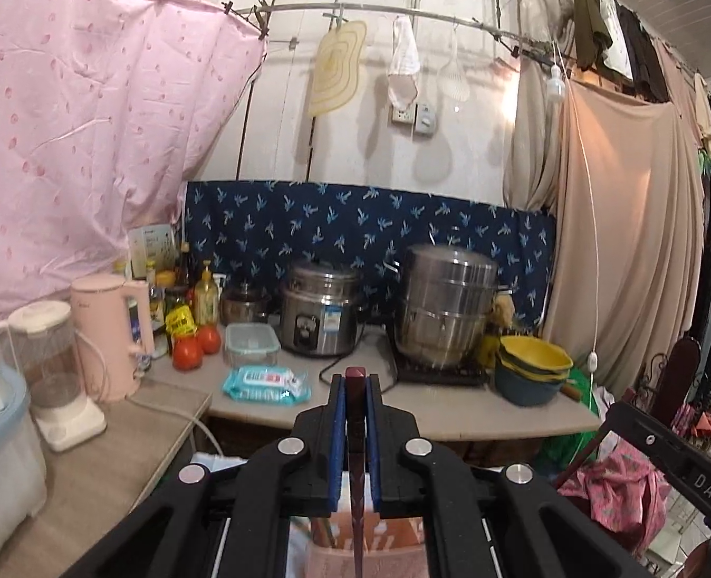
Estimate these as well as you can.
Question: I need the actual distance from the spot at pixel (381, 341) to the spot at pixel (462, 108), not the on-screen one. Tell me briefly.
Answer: About 99.5 centimetres.

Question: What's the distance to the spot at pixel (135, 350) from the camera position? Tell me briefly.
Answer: Roughly 54.6 centimetres from the viewpoint.

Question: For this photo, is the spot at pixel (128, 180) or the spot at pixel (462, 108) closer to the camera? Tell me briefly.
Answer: The spot at pixel (128, 180) is nearer.

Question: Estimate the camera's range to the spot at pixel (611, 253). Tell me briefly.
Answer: About 97.0 centimetres.

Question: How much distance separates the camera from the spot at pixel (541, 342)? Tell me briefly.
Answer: About 89.4 centimetres from the camera.

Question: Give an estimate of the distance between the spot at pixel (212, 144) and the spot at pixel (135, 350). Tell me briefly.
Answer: Around 90.8 centimetres.

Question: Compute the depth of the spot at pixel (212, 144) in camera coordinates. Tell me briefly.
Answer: Approximately 111.2 centimetres.

